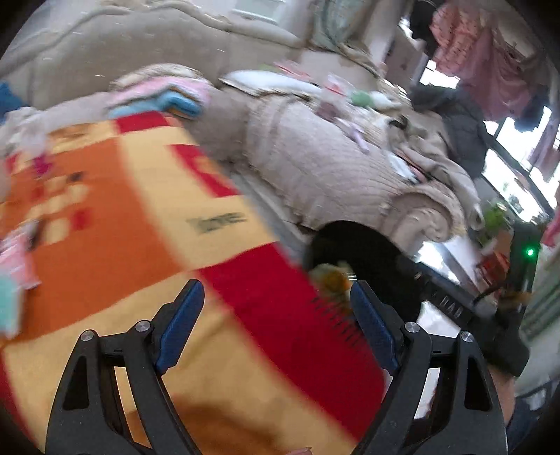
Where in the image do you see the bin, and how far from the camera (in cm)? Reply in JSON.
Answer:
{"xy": [368, 252], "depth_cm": 36.2}

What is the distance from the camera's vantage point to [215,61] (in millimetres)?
1189

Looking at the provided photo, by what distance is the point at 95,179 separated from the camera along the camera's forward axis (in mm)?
222

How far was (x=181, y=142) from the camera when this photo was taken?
1.136 ft

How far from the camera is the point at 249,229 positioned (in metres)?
0.25

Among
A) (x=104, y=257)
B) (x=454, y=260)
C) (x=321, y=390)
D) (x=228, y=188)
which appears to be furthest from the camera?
(x=454, y=260)

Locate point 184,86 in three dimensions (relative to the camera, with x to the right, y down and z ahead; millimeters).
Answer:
(-405, -631, 738)

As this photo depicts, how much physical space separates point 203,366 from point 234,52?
1862mm

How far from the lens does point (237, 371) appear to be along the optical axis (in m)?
0.14

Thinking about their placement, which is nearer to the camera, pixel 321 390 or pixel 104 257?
pixel 321 390

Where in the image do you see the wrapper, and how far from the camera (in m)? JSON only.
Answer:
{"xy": [333, 277], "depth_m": 0.389}

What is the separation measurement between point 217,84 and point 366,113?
1123 millimetres

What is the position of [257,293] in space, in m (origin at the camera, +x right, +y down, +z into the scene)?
(-0.018, 0.059, 0.192)

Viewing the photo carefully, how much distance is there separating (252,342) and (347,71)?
1.83 m

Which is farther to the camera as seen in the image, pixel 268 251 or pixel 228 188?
pixel 228 188

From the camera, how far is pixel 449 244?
1.49 m

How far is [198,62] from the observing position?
1.11m

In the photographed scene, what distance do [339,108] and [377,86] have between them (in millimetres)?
566

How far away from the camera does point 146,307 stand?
147 mm
